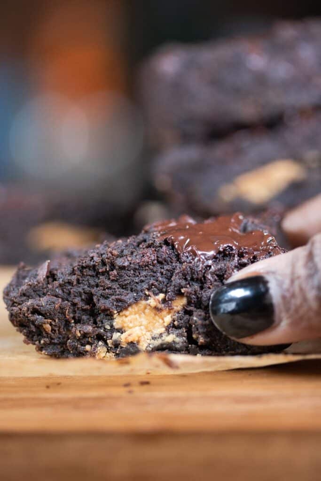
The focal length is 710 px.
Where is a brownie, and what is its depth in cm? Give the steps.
Pixel: (138, 292)
Opposite edges: (13, 322), (283, 252)
Size in pixels = sqrt((283 - 13)**2 + (322 - 252)**2) = 279 px
True size ~ 5.8 cm
Depth = focal length * true size / size in pixels = 710 * 5.8 / 279 = 14.8 cm
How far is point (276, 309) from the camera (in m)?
0.13
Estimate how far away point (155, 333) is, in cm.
14.8
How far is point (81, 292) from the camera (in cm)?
15.1
